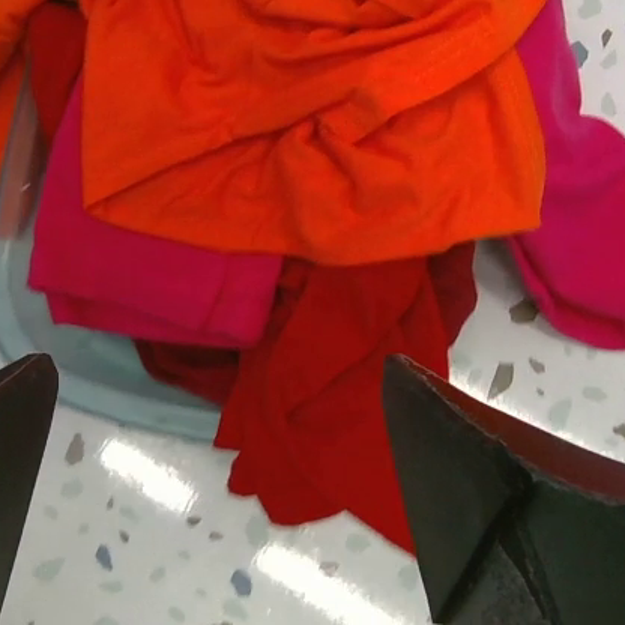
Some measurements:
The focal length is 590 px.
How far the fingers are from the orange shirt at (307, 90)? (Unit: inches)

7.0

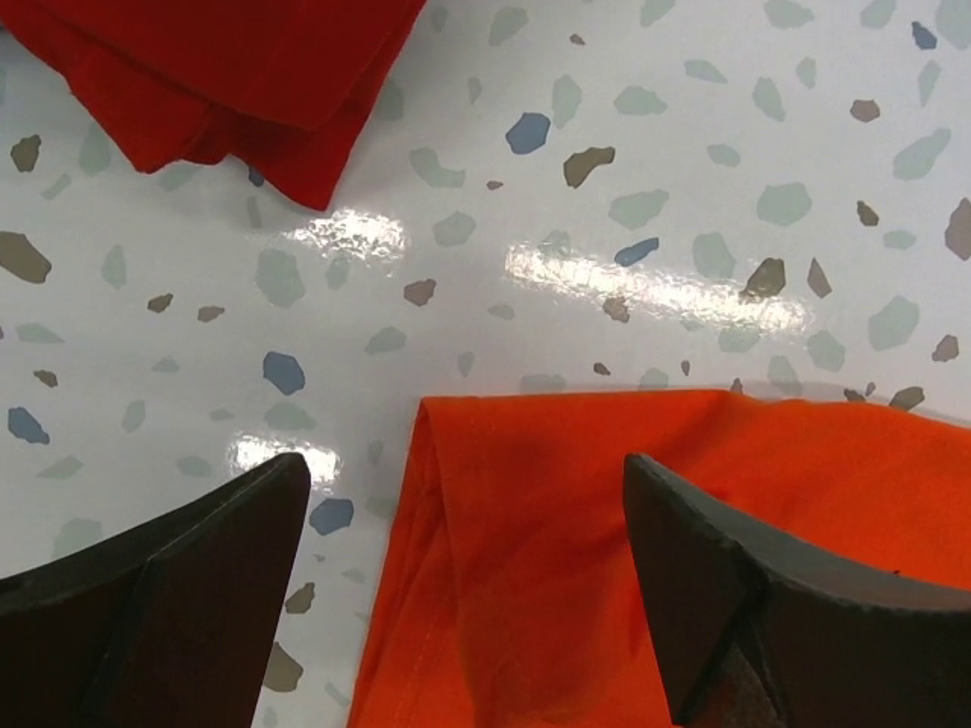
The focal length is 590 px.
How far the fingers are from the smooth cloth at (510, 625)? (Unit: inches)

2.4

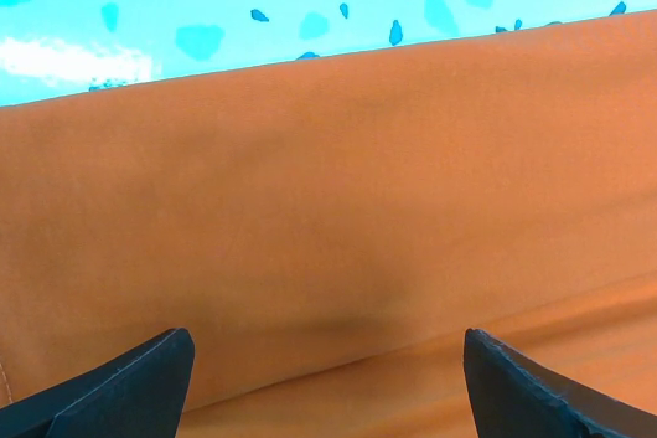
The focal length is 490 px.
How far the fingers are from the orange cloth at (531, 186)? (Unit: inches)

4.3

